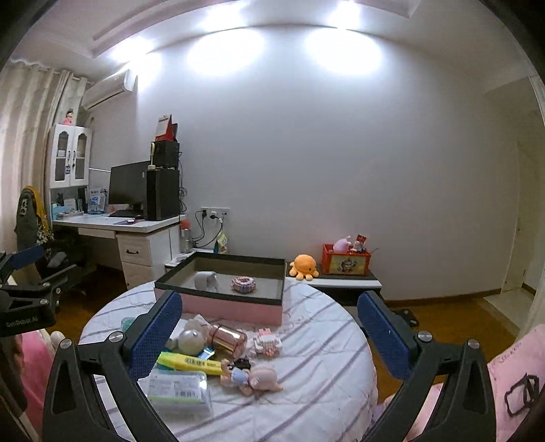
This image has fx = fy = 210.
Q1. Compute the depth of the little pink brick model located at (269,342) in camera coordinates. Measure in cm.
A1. 29.7 cm

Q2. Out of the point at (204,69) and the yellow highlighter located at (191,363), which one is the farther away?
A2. the point at (204,69)

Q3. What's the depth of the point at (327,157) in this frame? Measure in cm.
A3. 140.7 cm

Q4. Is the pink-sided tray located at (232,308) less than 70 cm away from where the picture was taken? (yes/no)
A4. yes

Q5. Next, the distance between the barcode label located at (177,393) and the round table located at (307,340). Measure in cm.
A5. 23.4 cm

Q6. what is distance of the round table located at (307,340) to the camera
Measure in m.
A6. 0.331 m

